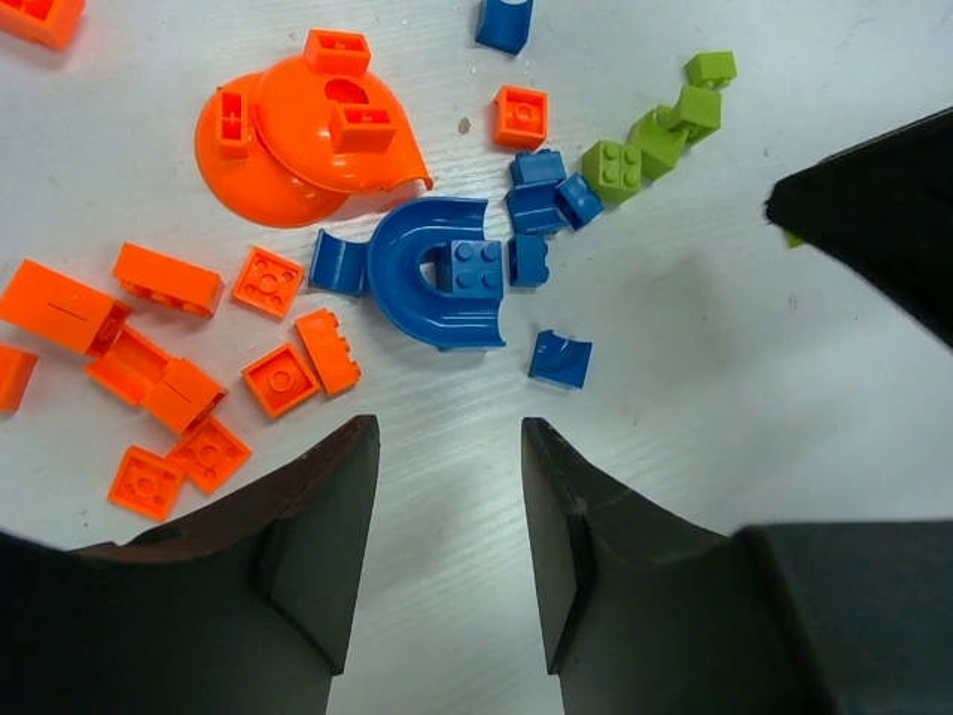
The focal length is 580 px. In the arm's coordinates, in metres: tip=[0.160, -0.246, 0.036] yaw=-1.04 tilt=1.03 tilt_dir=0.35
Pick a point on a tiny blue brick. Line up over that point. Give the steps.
Tiny blue brick: at (560, 361)
Where the gripper would land: (429, 429)
Error right in the image ≈ 0.041 m
Error up in the image ≈ 0.023 m
Image right, in the arm's axes = (cos(yaw), sin(yaw)) = (cos(-1.04), sin(-1.04)) = (0.506, -0.862)
Image up, in the arm's axes = (-sin(yaw), cos(yaw)) = (0.862, 0.506)
Move = error right × image right + error up × image up = 0.041 × (0.506, -0.862) + 0.023 × (0.862, 0.506) = (0.041, -0.024) m
Target = tip + move = (0.160, -0.246) + (0.041, -0.024) = (0.201, -0.270) m
Length of the move = √(0.041² + (-0.024)²) = 0.048 m
Lined up already (within 0.02 m)? 0.048 ≥ 0.02, so no
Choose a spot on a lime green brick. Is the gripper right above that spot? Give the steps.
Lime green brick: at (709, 70)
Where the gripper would land: (429, 429)
Error right in the image ≈ 0.102 m
Error up in the image ≈ 0.133 m
Image right, in the arm's axes = (cos(yaw), sin(yaw)) = (cos(-1.04), sin(-1.04)) = (0.506, -0.862)
Image up, in the arm's axes = (-sin(yaw), cos(yaw)) = (0.862, 0.506)
Move = error right × image right + error up × image up = 0.102 × (0.506, -0.862) + 0.133 × (0.862, 0.506) = (0.166, -0.021) m
Target = tip + move = (0.160, -0.246) + (0.166, -0.021) = (0.326, -0.267) m
Length of the move = √(0.166² + (-0.021)²) = 0.167 m
Lined up (within 0.02 m)? 0.167 ≥ 0.02, so no
